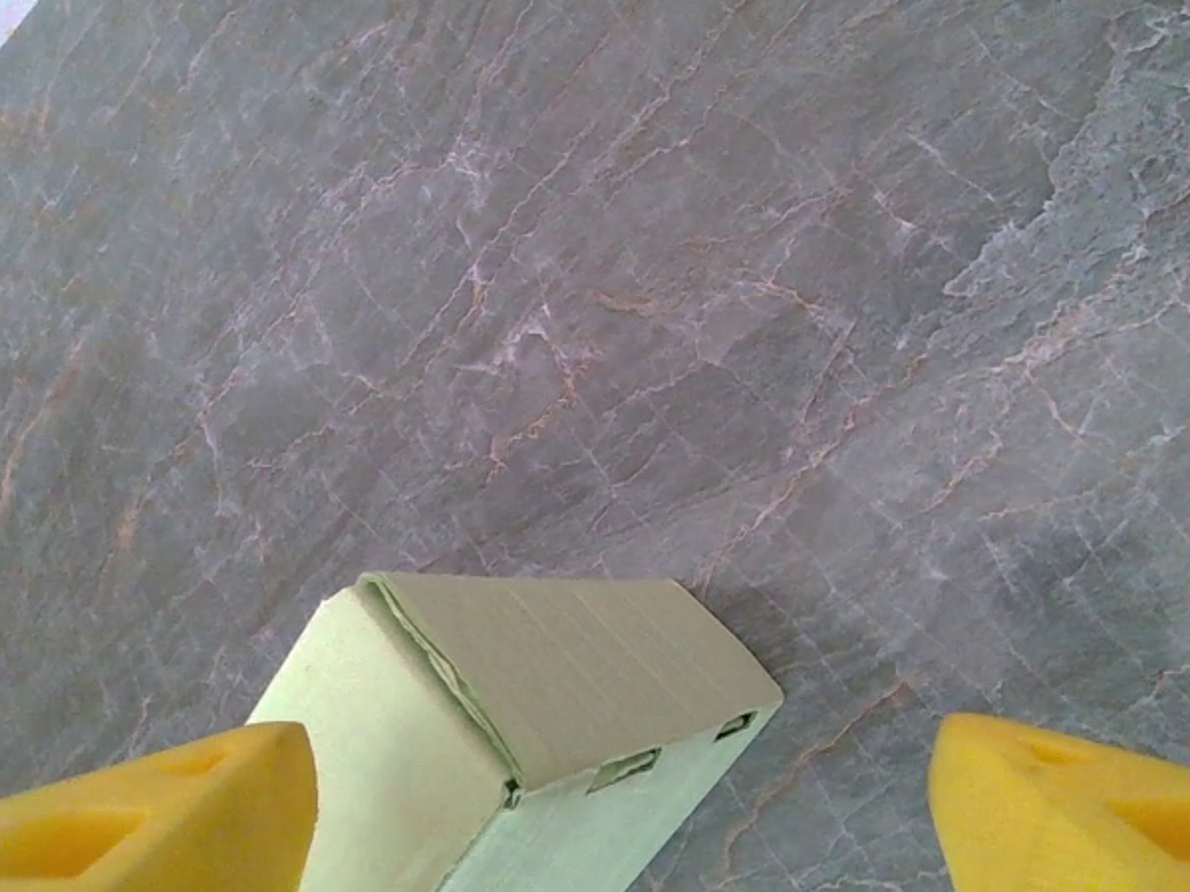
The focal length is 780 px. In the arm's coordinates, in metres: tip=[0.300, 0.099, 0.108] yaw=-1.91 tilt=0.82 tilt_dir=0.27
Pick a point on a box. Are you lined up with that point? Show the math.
Box: pixel (517, 736)
Going straight down, the gripper lands at: (838, 686)
Gap right in the picture ≈ -0.020 m
Gap up in the picture ≈ -0.001 m
Picture right, in the arm's axes = (cos(yaw), sin(yaw)) = (cos(-1.91), sin(-1.91)) = (-0.333, -0.943)
Picture up, in the arm's axes = (-sin(yaw), cos(yaw)) = (0.943, -0.333)
Move = gap right · picture right + gap up · picture up = -0.020 · (-0.333, -0.943) + (-0.001) · (0.943, -0.333) = (0.006, 0.019) m
Target = tip + move = (0.300, 0.099) + (0.006, 0.019) = (0.306, 0.118) m
Length of the move = √(0.006² + 0.019²) = 0.01992 m
Lined up (within 0.02 m)? 0.01992 < 0.02, so yes
